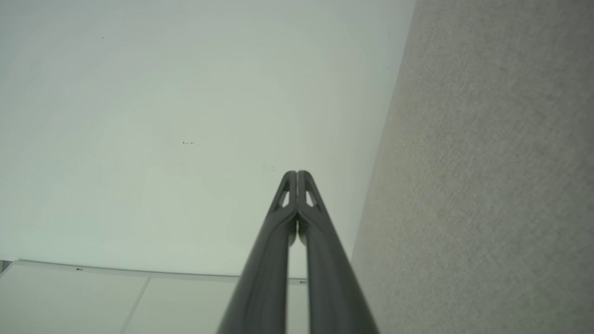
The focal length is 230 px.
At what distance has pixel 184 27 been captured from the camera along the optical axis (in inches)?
19.67

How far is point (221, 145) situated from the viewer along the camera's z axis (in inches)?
26.89

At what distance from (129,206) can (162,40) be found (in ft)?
2.188

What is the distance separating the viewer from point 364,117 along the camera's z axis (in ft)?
1.982

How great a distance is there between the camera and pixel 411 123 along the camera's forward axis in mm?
287

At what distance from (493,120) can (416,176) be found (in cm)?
11.9

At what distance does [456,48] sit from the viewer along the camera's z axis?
202mm

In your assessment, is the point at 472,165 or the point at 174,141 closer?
the point at 472,165

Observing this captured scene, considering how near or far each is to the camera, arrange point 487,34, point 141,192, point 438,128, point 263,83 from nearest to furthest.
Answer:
point 487,34, point 438,128, point 263,83, point 141,192

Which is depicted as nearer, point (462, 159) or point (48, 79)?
point (462, 159)

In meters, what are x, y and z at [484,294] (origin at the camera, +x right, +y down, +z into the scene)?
(0.146, 0.101, 0.166)

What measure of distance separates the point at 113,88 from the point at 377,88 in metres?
0.699

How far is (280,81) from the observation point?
56.1 centimetres

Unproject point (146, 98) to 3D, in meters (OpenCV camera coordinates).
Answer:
(-0.405, -0.181, 0.606)

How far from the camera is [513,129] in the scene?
0.145 meters

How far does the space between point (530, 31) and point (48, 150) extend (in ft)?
3.806

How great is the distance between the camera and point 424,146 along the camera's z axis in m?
0.254

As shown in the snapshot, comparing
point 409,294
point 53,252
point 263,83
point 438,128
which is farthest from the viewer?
point 53,252

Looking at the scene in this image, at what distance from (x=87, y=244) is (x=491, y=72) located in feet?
4.946

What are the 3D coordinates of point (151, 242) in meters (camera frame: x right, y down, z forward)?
(-0.652, 0.353, 1.005)

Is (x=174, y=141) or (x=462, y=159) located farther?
(x=174, y=141)

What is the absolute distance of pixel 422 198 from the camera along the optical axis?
0.255 metres

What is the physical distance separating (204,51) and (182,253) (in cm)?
91.0
